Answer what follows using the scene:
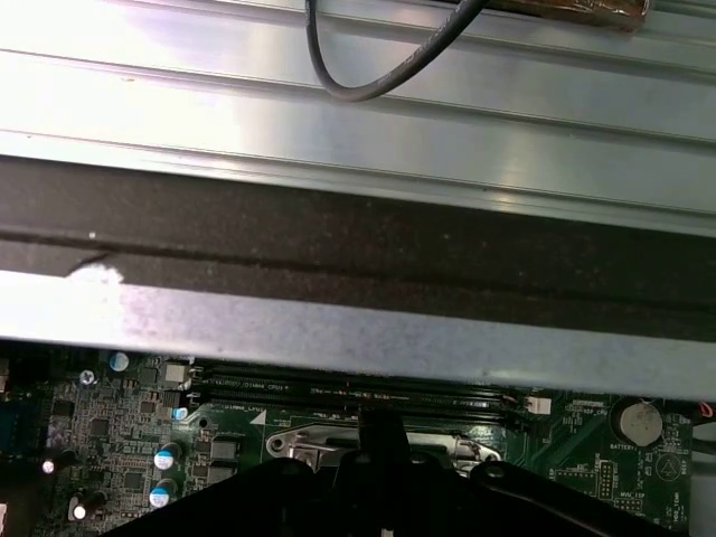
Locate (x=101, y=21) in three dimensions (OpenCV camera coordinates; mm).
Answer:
(-131, -131, 225)

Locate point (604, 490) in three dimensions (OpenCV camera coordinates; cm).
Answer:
(11.5, 9.8, 20.2)

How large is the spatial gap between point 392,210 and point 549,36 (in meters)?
0.257

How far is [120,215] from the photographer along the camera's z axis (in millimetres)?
45

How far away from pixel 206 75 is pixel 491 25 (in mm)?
157

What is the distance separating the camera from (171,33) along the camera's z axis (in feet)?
0.747

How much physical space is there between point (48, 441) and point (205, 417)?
0.216 feet

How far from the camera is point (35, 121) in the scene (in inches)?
8.79

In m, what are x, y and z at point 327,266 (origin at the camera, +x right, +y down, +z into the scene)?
(-0.003, -0.001, 0.047)

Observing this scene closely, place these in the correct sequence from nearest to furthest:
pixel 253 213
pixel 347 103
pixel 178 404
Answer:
pixel 253 213, pixel 178 404, pixel 347 103

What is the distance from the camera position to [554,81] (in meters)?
0.245

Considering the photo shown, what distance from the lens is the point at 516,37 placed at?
9.55 inches

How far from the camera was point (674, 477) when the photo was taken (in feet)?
0.672

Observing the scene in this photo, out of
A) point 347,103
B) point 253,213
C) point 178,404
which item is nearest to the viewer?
point 253,213

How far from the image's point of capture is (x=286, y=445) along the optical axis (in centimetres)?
19.2

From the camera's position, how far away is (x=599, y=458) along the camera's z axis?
0.665ft

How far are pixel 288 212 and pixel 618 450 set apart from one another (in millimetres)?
221

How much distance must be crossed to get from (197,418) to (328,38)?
201 mm

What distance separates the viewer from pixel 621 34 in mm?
249

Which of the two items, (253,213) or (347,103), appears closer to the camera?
(253,213)

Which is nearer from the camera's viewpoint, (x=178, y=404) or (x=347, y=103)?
(x=178, y=404)

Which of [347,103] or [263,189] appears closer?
[263,189]

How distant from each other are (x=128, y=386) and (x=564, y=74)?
274mm
